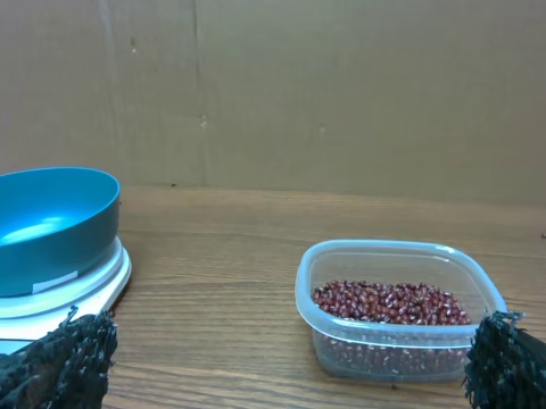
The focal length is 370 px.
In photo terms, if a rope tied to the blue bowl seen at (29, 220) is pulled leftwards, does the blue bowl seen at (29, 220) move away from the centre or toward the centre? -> away from the centre
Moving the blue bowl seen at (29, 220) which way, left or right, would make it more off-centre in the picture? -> left
